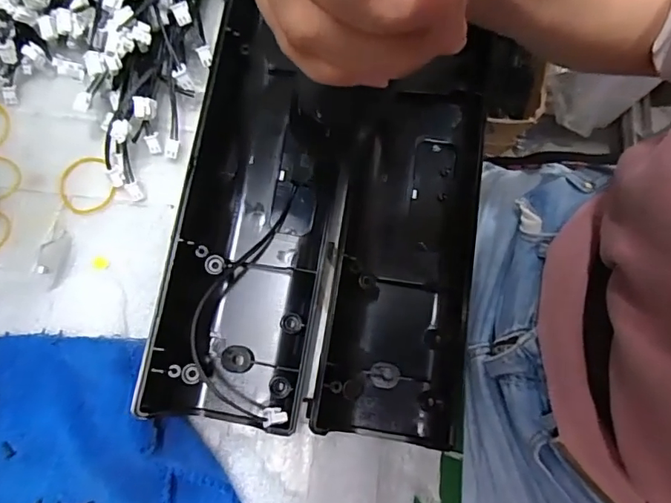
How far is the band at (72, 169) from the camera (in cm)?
25.9
